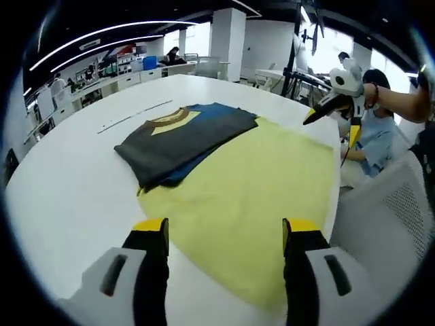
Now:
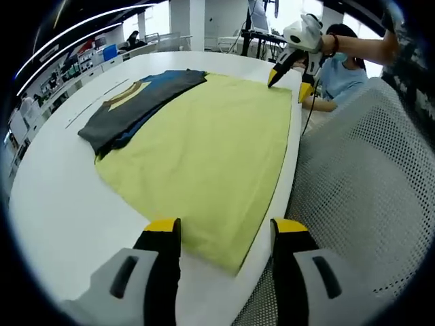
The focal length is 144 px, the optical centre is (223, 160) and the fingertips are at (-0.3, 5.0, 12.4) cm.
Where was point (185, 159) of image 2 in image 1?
[244, 217]
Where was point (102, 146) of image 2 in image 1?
[149, 181]
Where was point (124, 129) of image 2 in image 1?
[174, 167]
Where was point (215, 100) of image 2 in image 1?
[270, 153]
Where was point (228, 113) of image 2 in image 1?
[282, 170]
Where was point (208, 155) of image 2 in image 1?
[266, 216]
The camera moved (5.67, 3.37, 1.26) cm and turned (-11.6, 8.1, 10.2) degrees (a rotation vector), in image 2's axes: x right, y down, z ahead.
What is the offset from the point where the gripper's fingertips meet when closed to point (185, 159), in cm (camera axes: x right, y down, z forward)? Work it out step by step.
Same point in image 1: (244, 217)
Lens distortion: small
Without the rotation = (244, 217) rotated by (11.6, -8.1, -10.2) degrees = (230, 182)
Shift in x = 230 - 185 = 45 px
Pixels from centre = 230 - 223 = 7 px
Depth = (focal length * move right - pixels from centre * move ahead) / shift = (144 * 5.67 - 7 * 1.26) / 45 = (816.48 - 8.82) / 45 = 807.66 / 45 = 17.9 cm
Right of the camera: about -4.9 cm
Down from the camera: about -0.1 cm
Offset = (right, down, depth) - fingertips = (-4.9, -0.1, 17.9) - (-0.3, 5.0, 12.4) = (-4.6, -5.1, 5.5) cm
Between the fingers? no
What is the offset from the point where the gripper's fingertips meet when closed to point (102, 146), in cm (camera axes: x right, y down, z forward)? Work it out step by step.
Same point in image 1: (149, 181)
Lens distortion: too large to triangulate
Estimated depth: about 16.4 cm
Right of the camera: about -18.8 cm
Down from the camera: about -2.2 cm
Offset = (right, down, depth) - fingertips = (-18.8, -2.2, 16.4) - (-0.3, 5.0, 12.4) = (-18.5, -7.2, 4.0) cm
Between the fingers? no
